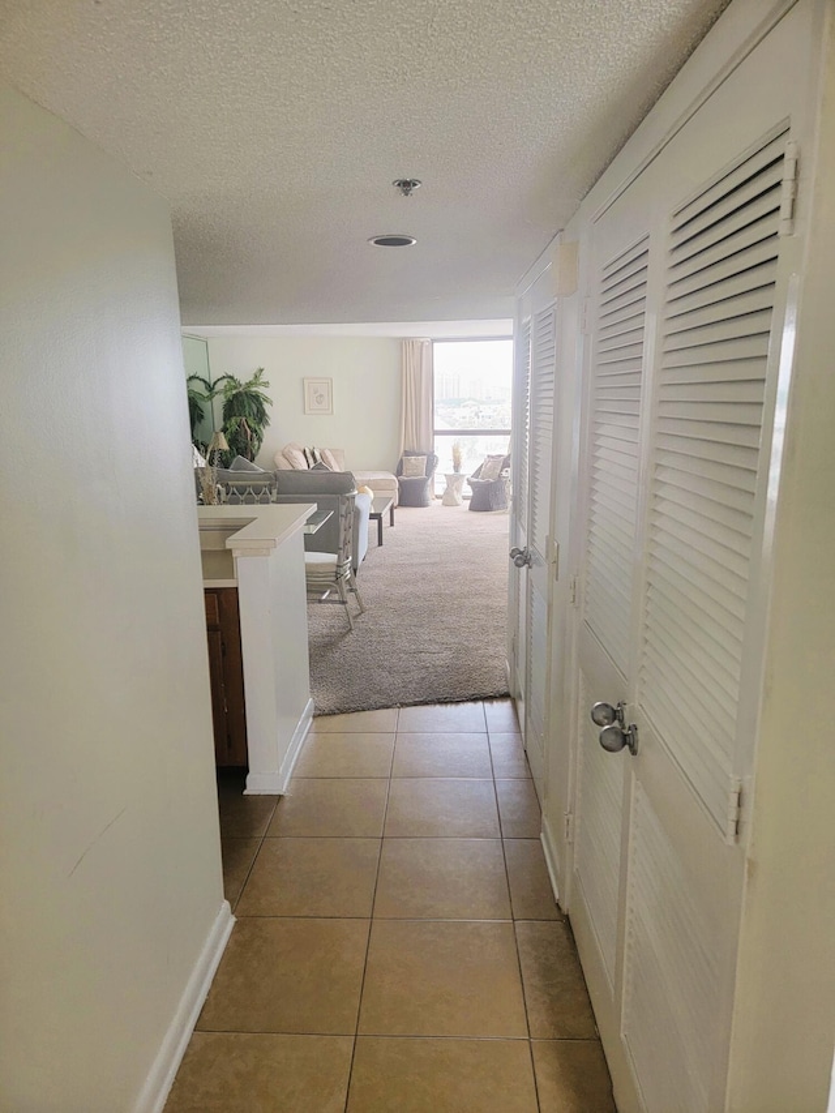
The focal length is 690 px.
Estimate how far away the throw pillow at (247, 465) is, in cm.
620.7
